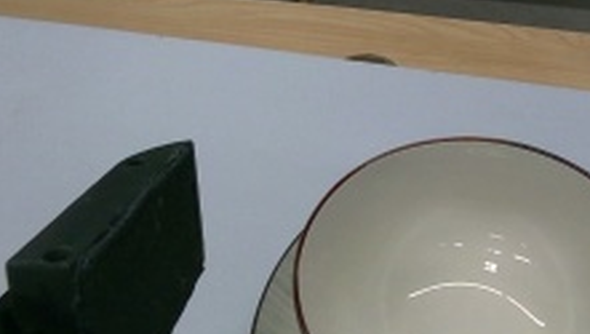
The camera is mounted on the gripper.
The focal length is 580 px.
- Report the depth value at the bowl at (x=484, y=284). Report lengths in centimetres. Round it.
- ~22cm
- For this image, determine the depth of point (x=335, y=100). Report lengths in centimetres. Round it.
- ~35cm
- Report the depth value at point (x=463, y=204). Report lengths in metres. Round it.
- ~0.22m
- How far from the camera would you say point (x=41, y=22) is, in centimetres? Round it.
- ~47cm
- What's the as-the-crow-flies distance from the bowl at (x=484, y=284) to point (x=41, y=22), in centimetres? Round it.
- ~39cm
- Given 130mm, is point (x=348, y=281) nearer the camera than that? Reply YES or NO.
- NO
